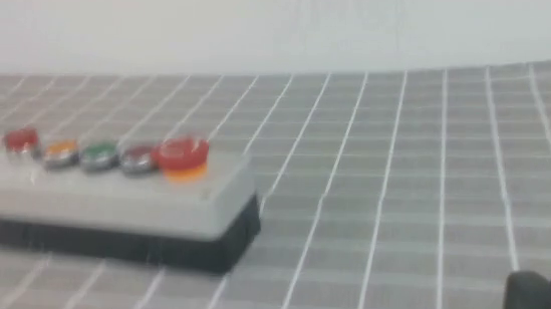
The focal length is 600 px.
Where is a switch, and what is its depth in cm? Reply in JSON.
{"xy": [130, 200], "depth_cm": 40.2}
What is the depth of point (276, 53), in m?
0.766
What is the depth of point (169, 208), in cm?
39.6
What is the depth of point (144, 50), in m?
0.806
